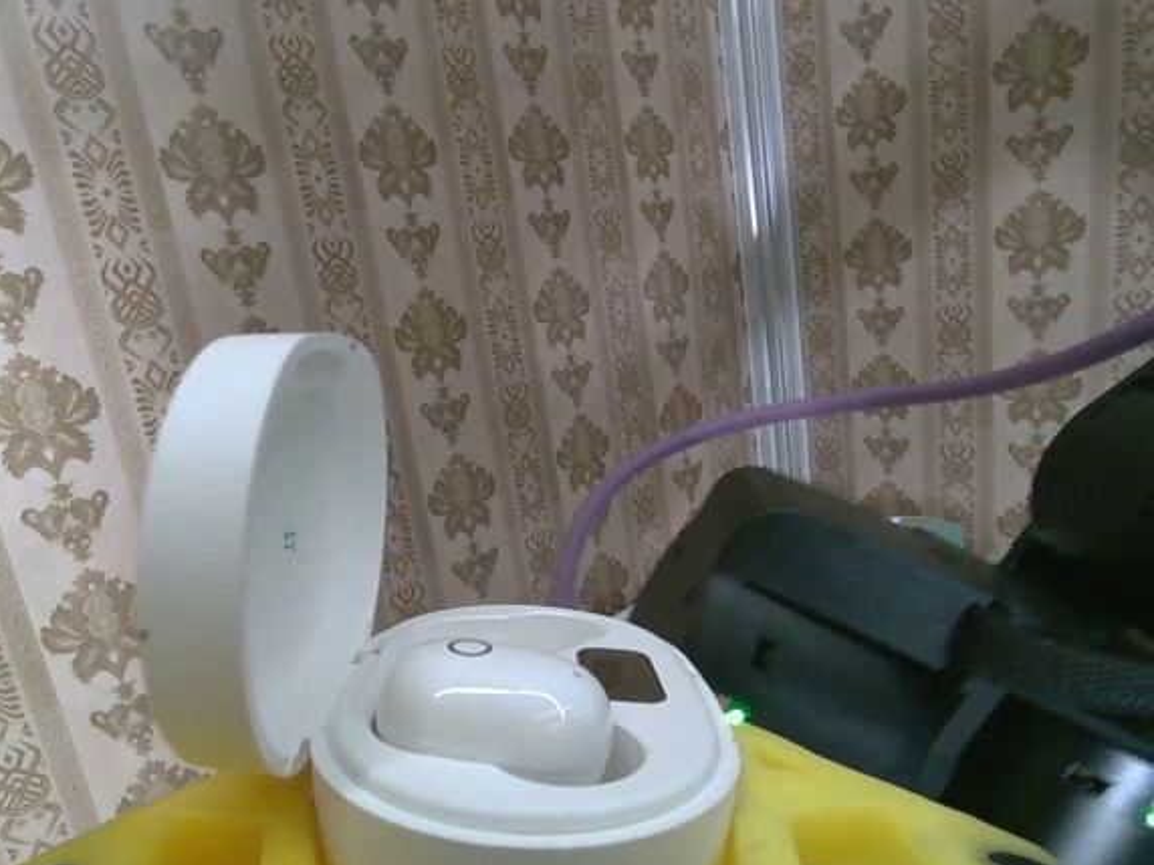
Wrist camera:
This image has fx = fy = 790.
Q: wondering how long the seated earbud at pixel (x=493, y=714) is
Reply in plain English.
A: Somewhere around 0.8 inches.
Q: Quick one: depth of the charging case at pixel (x=517, y=847)? Reply in plain English.
A: It's 2.1 inches away.
